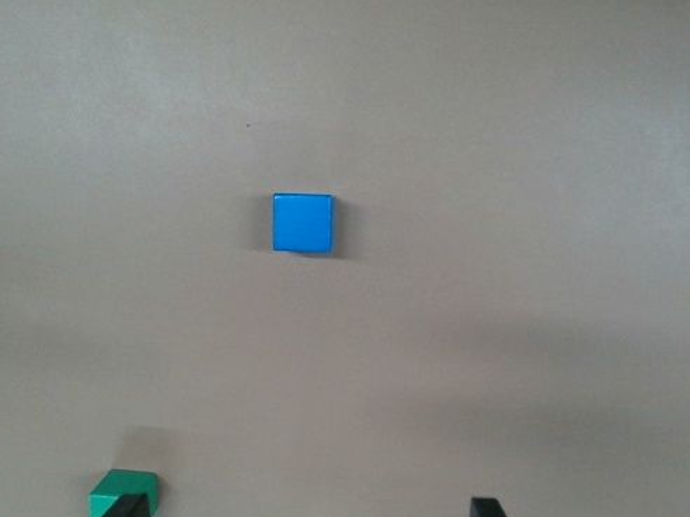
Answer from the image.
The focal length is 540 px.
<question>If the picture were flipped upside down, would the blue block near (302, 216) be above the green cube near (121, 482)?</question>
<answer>no</answer>
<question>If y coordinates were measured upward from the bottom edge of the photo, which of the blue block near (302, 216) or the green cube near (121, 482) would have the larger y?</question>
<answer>the blue block</answer>
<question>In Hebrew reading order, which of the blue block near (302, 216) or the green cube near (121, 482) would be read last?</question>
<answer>the green cube</answer>
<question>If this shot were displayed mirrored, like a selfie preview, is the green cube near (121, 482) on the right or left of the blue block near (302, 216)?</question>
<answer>right</answer>
